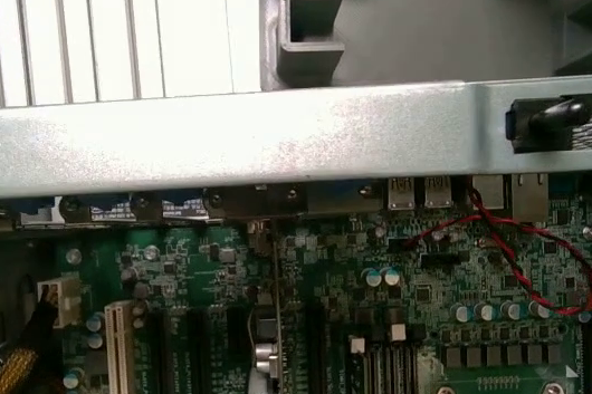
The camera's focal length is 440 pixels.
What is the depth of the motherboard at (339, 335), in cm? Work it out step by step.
Actual size ≈ 26.2 cm
Endpoints: (82, 319), (584, 351)
Size in pixels = √((584 − 82)² + (351 − 319)²) = 503 px
Depth = focal length × actual size / size in pixels = 440 × 26.2 / 503 = 22.9 cm
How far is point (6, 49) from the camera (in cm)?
24.9
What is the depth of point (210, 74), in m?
0.249
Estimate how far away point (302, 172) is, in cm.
8.0
